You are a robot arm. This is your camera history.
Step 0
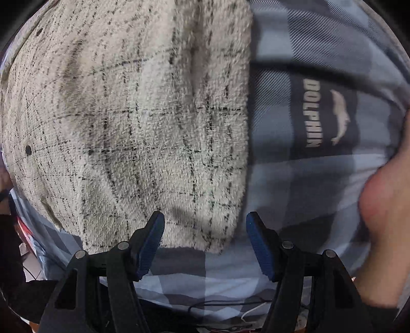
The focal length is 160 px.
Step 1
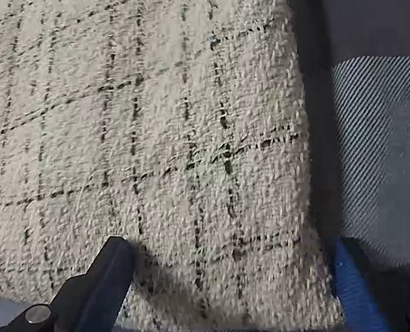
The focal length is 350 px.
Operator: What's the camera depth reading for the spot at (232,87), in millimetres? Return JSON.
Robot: {"answer_mm": 103}
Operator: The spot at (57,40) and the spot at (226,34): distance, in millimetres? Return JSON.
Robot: {"answer_mm": 82}
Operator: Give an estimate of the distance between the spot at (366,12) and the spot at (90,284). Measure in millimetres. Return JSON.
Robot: {"answer_mm": 118}
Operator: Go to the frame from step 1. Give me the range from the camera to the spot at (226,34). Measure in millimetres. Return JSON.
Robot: {"answer_mm": 105}
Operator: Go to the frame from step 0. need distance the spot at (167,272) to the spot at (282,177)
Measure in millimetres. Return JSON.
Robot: {"answer_mm": 100}
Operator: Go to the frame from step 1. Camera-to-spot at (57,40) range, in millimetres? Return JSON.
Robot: {"answer_mm": 140}
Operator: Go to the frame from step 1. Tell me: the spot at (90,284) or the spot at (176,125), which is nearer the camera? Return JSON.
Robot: {"answer": "spot at (90,284)"}
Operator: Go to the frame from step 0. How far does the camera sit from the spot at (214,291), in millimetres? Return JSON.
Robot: {"answer_mm": 102}
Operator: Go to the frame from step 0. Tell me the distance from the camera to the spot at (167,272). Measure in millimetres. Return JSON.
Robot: {"answer_mm": 99}
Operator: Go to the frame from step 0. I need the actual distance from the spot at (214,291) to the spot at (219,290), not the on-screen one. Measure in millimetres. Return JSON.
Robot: {"answer_mm": 4}
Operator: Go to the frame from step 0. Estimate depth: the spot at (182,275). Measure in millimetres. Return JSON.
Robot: {"answer_mm": 98}
